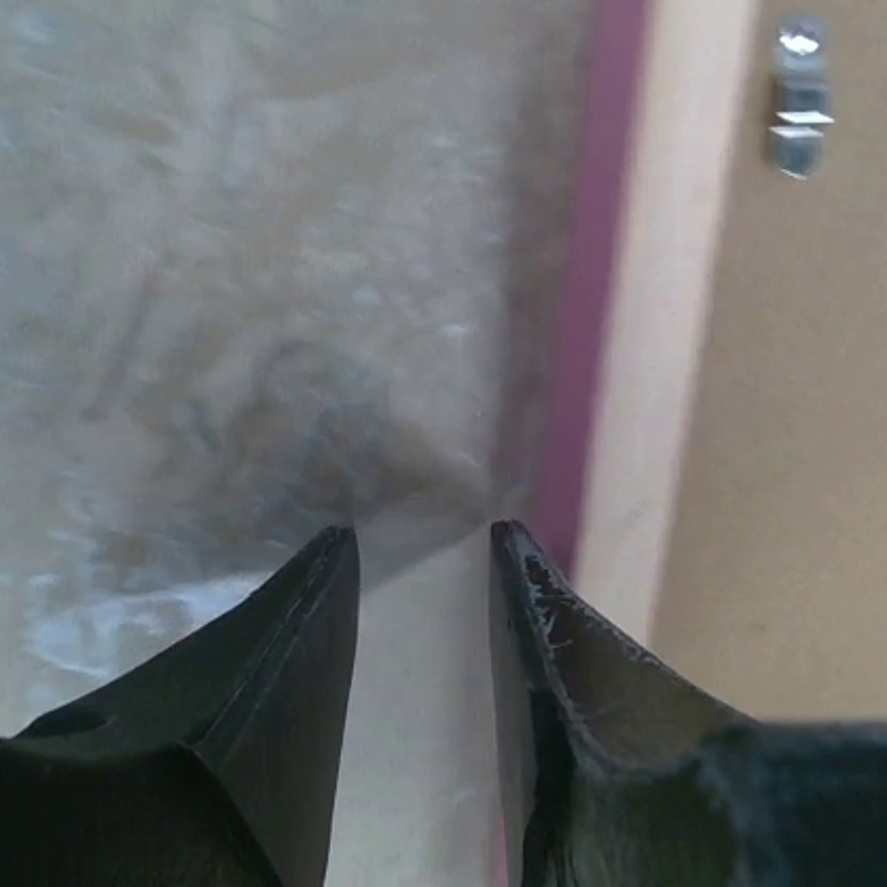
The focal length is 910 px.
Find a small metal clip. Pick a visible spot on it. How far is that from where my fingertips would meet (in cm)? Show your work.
Where the fingertips would meet: at (425, 542), depth: about 14.8 cm
Small metal clip: at (799, 51), depth: about 14.3 cm
Forward = object depth - fingertip depth = 14.3 - 14.8 = -0.5 cm
Right of the fingertips: about 5.9 cm
Down from the fingertips: about -7.8 cm
Total distance = sqrt(forward^2 + right^2 + down^2) = sqrt((-0.5)^2 + 5.9^2 + (-7.8)^2) = 9.8 cm
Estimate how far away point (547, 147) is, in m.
0.14
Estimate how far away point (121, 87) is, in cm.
11.9
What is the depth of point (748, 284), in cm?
15.5
